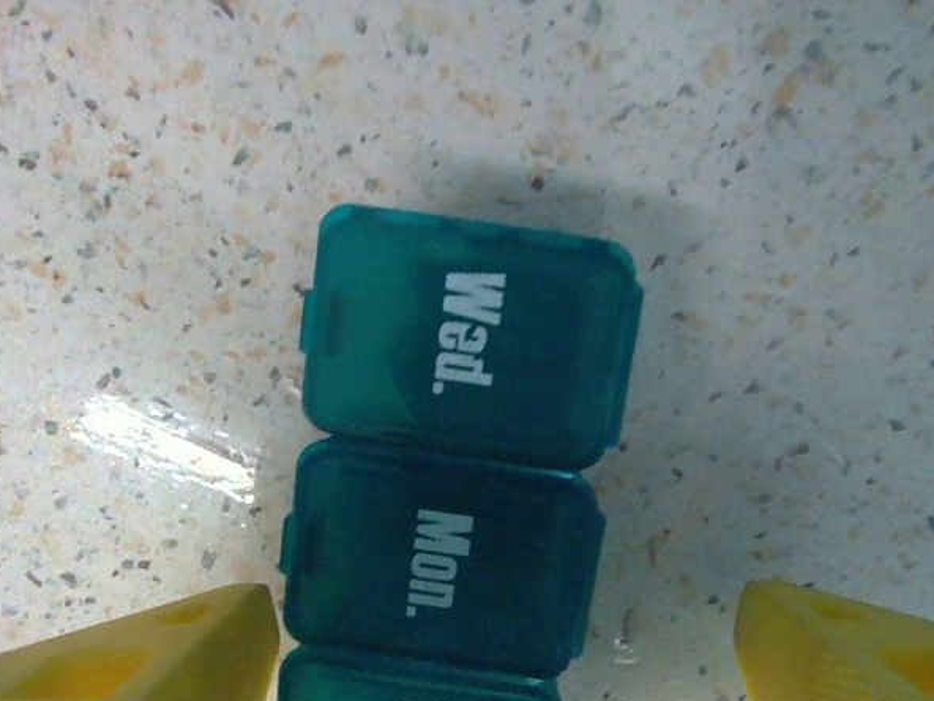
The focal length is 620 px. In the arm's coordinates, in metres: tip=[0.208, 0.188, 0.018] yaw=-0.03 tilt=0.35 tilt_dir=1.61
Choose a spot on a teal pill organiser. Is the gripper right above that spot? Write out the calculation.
Teal pill organiser: at (448, 476)
Where the gripper would land: (505, 614)
Offset right in the picture ≈ -0.007 m
Offset up in the picture ≈ 0.024 m
Picture right, in the arm's axes = (cos(yaw), sin(yaw)) = (cos(-0.03), sin(-0.03)) = (1.000, -0.030)
Picture up, in the arm's axes = (-sin(yaw), cos(yaw)) = (0.030, 1.000)
Move = offset right × picture right + offset up × picture up = -0.007 × (1.000, -0.030) + 0.024 × (0.030, 1.000) = (-0.006, 0.024) m
Target = tip + move = (0.208, 0.188) + (-0.006, 0.024) = (0.202, 0.212) m
Distance to move = √((-0.006)² + 0.024²) = 0.025 m
Lined up (within 0.02 m)? 0.025 ≥ 0.02, so no
